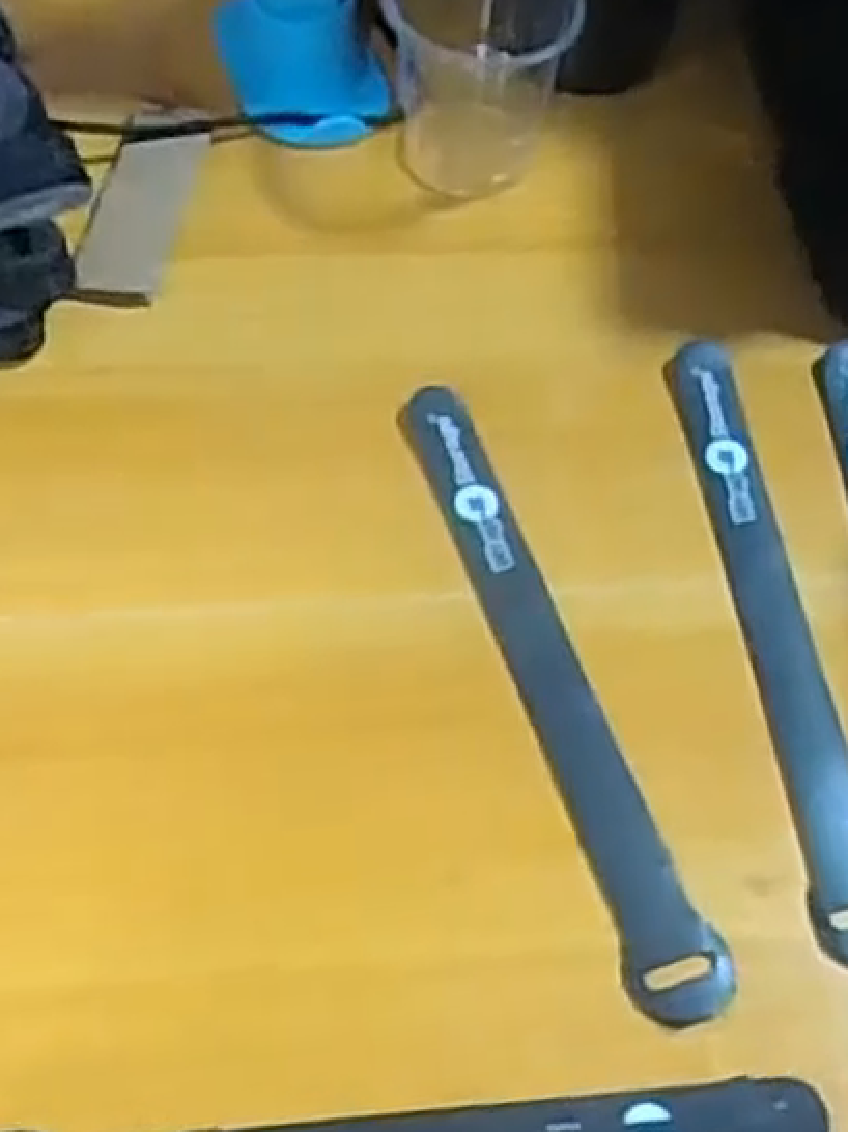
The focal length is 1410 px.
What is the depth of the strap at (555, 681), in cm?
39.4
